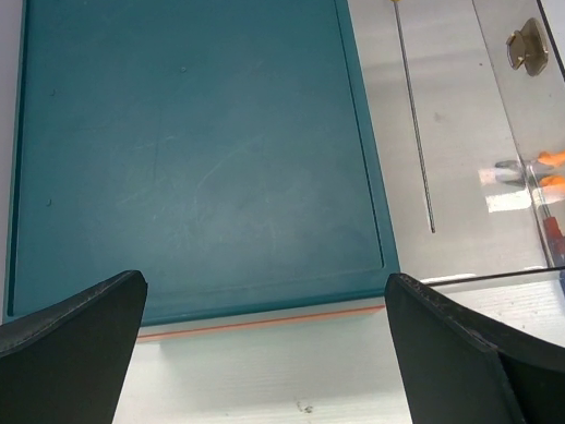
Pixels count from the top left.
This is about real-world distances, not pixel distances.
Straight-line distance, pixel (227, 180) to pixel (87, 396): 16.9 cm.
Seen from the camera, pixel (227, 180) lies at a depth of 25.9 cm.
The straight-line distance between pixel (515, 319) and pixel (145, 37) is 42.4 cm.
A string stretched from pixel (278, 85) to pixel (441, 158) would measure 28.1 cm.
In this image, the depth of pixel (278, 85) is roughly 27.6 cm.
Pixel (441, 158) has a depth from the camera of 48.9 cm.
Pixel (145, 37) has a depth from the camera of 29.9 cm.
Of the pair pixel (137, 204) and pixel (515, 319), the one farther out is pixel (515, 319).
